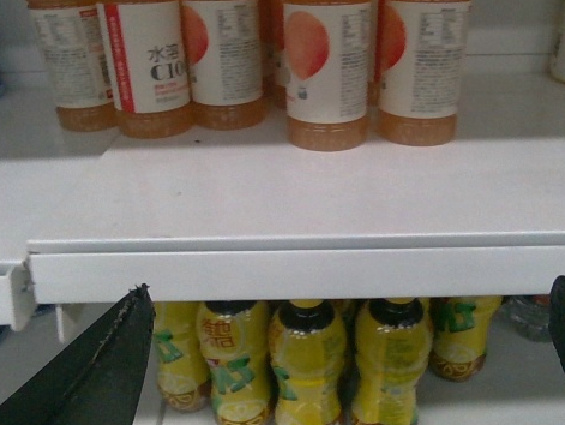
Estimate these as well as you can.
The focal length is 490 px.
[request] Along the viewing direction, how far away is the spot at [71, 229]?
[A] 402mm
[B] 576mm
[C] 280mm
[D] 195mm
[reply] [C]
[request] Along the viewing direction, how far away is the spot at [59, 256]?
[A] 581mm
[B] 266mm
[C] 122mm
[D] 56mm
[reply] [B]
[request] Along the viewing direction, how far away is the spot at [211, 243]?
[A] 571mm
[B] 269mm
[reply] [B]
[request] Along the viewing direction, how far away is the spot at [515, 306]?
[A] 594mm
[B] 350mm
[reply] [A]
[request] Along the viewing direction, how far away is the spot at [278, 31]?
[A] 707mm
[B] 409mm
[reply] [B]
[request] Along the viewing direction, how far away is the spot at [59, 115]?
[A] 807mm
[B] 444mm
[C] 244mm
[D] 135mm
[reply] [B]
